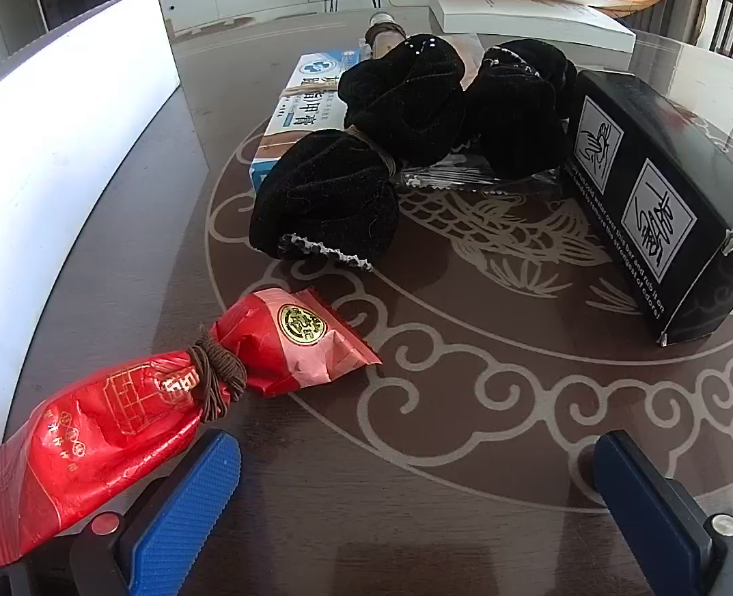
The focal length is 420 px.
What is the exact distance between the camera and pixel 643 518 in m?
0.069

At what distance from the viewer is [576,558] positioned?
0.291ft

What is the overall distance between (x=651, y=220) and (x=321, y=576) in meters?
0.149

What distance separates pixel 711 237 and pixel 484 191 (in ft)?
0.354

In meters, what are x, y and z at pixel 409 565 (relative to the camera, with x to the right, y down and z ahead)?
(0.010, 0.071, 0.095)

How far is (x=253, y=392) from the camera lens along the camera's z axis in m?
0.132

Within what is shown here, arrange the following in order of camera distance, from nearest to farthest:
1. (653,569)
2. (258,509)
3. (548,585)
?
(653,569) < (548,585) < (258,509)

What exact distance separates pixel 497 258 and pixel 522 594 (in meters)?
0.119

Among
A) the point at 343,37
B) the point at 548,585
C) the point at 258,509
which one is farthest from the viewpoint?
the point at 343,37

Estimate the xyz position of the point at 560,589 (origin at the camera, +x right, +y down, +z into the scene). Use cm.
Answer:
(5.0, 7.8, 8.4)

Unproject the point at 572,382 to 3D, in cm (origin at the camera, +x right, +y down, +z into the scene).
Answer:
(6.6, 2.7, 12.2)

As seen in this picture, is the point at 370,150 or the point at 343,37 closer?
the point at 370,150

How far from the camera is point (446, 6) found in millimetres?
341

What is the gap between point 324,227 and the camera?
0.420 ft

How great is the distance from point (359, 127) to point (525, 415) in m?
0.114

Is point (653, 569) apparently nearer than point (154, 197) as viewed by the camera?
Yes

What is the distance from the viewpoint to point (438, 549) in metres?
0.097

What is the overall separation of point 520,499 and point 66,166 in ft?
0.853

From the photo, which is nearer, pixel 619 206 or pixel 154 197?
pixel 619 206

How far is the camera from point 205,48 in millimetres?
395

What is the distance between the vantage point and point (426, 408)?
0.123m

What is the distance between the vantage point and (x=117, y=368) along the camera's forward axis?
9.0 cm

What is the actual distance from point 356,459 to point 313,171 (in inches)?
3.55
